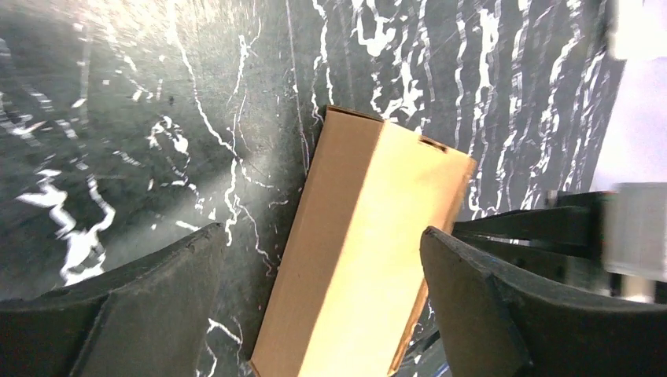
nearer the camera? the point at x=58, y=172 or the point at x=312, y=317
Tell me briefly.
The point at x=58, y=172.
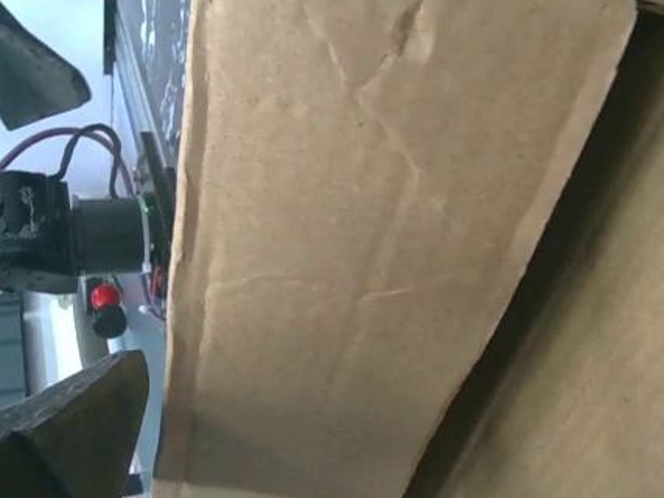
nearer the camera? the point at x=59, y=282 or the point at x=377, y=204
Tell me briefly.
The point at x=377, y=204.
